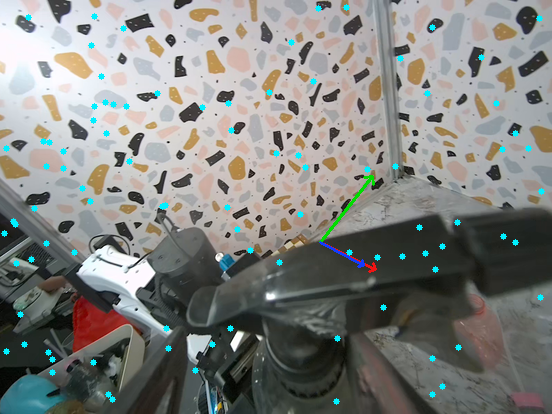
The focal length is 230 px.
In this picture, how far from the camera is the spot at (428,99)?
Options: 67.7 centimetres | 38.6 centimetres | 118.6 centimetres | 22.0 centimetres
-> 67.7 centimetres
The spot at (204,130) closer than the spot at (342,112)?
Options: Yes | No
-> Yes
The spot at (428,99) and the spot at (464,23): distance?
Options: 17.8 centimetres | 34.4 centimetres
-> 17.8 centimetres
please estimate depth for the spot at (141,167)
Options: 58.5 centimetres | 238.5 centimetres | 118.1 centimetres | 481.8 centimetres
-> 58.5 centimetres
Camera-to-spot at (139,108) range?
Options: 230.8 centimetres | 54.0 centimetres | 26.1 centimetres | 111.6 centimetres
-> 54.0 centimetres
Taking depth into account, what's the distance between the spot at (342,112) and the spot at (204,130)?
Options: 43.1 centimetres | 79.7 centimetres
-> 43.1 centimetres
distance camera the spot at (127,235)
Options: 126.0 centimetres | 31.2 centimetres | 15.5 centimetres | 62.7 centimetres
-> 62.7 centimetres
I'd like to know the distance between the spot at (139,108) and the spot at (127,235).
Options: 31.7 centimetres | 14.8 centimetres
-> 31.7 centimetres
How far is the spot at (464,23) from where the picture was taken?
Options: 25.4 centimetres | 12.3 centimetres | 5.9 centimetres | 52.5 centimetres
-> 52.5 centimetres
